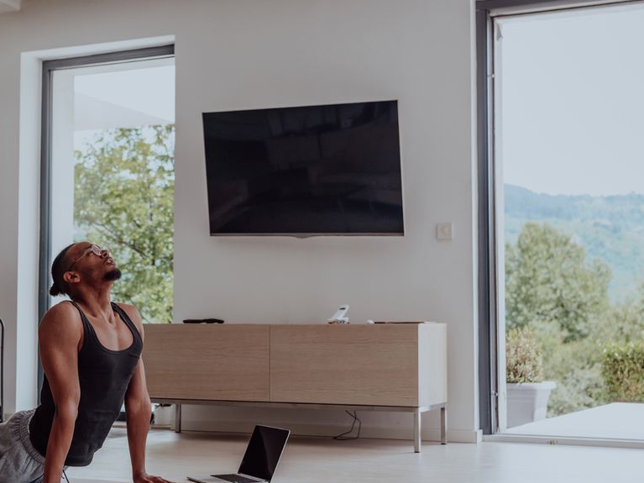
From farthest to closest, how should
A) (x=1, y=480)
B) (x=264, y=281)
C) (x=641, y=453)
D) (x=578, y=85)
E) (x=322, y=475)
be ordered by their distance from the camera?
(x=578, y=85) > (x=264, y=281) > (x=641, y=453) > (x=322, y=475) > (x=1, y=480)

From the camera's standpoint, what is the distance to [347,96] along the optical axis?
5.89 m

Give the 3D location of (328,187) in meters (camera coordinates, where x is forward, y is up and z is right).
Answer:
(5.68, 0.29, 0.04)

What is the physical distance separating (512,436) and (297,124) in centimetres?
204

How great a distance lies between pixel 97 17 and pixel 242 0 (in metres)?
1.03

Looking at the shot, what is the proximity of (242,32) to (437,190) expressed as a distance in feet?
5.02

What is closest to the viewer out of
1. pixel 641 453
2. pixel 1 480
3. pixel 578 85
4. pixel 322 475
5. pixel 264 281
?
pixel 1 480

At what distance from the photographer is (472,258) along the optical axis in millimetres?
5558

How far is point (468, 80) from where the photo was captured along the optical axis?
222 inches

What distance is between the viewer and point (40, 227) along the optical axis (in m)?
6.79

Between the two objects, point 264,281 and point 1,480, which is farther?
point 264,281

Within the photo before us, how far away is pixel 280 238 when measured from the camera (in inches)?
234

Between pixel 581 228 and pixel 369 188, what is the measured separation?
20.7ft

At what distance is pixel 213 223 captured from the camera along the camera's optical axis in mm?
5958

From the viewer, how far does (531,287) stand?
11375mm

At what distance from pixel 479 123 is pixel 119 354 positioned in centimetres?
302

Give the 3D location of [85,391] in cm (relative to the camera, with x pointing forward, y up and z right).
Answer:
(321, -47, -74)

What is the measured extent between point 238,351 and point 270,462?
1.68 m

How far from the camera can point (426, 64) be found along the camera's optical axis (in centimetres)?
573

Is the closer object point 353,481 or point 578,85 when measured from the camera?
point 353,481

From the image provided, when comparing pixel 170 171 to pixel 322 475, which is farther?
pixel 170 171

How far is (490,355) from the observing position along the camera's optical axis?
5638 mm

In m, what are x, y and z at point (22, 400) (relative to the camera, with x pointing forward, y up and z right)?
(6.62, -1.02, -1.93)
